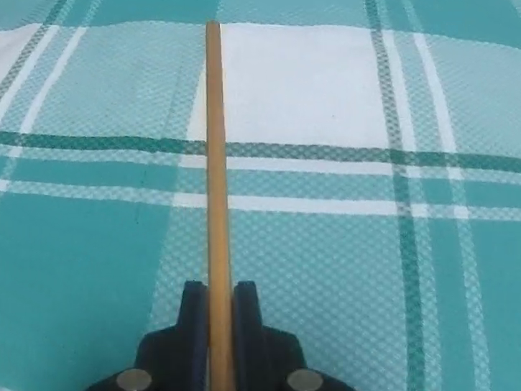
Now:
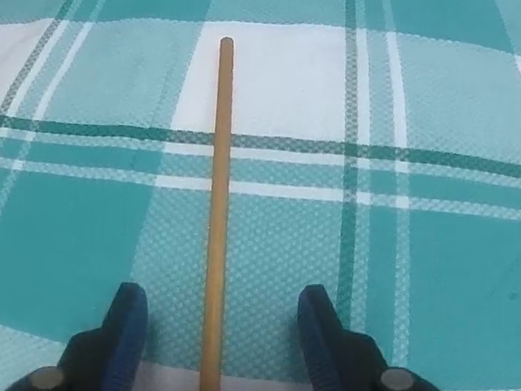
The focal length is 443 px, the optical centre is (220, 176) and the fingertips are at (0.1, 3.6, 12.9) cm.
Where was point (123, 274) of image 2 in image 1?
[141, 316]
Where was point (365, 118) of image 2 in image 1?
[407, 123]
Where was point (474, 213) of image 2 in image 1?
out of view
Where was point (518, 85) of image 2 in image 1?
out of view
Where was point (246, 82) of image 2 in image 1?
[269, 86]
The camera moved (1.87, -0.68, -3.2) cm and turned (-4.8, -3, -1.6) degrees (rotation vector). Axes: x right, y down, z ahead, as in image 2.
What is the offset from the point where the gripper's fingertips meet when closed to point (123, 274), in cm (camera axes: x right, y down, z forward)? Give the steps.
Same point in image 1: (141, 316)
Lens distortion: small
With the camera's turn undone = (141, 316) rotated by (4.8, 3, 1.6) degrees = (163, 273)
Disparity in x = 163 - 123 = 40 px
Pixels from centre = 163 - 220 = -57 px
Depth = (focal length × move right - pixels from centre × move ahead) / disparity = (443 × 1.87 - (-57) × (-3.2)) / 40 = (828.41 - 182.4) / 40 = 646.01 / 40 = 16.2 cm
Right of the camera ≈ -3.6 cm
Down from the camera ≈ 3.7 cm
From the fingertips = (right, down, depth) - fingertips = (-3.6, 3.7, 16.2) - (0.1, 3.6, 12.9) = (-3.7, 0.1, 3.3) cm
Between the fingers? no
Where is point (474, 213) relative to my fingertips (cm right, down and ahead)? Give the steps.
Same point in image 1: out of view, so can't triangulate
Depth by eye ≈ 16.0 cm
Right of the camera ≈ 10.5 cm
Down from the camera ≈ 1.5 cm
From the fingertips = (right, down, depth) - fingertips = (10.5, 1.5, 16.0) - (0.1, 3.6, 12.9) = (10.4, -2.1, 3.1) cm
Between the fingers? no
